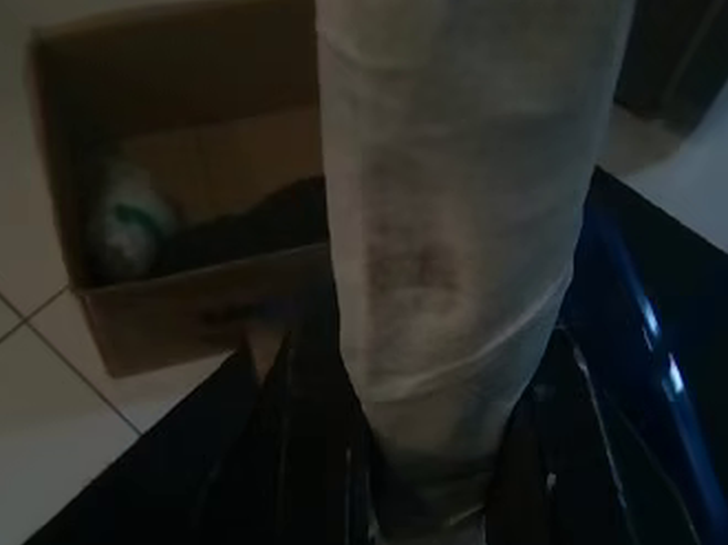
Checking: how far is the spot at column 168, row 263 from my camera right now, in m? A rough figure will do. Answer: 0.80m.
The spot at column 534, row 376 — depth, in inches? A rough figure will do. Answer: 3in.
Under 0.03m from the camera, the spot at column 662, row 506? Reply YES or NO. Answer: NO.
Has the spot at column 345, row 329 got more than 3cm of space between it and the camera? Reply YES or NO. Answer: YES.
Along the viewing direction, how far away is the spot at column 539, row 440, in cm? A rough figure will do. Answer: 7cm.
